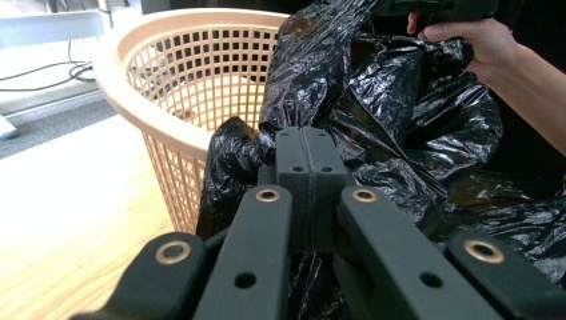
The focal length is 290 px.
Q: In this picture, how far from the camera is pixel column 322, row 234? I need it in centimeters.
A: 9.4 centimeters.
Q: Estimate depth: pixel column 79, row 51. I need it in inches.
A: It's roughly 83.0 inches from the lens.
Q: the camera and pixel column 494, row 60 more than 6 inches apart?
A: Yes
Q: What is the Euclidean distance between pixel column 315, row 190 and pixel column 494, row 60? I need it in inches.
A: They're about 14.2 inches apart.
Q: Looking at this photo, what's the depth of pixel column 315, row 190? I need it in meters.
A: I'd estimate 0.089 meters.
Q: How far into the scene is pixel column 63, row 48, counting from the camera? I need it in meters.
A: Pixel column 63, row 48 sits about 2.092 meters away.
